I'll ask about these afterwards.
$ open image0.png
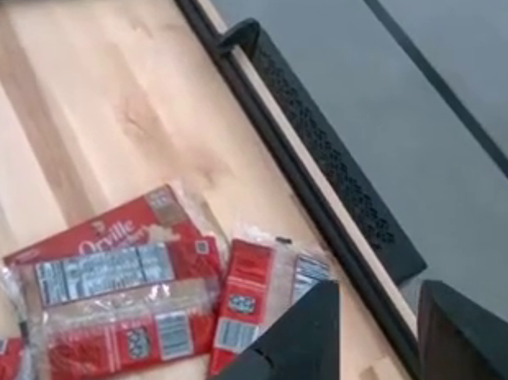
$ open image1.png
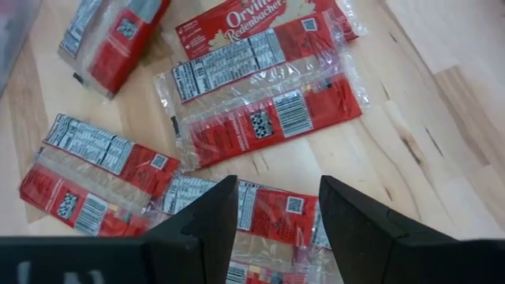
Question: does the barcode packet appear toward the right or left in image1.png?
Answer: left

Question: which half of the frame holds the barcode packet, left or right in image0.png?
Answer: left

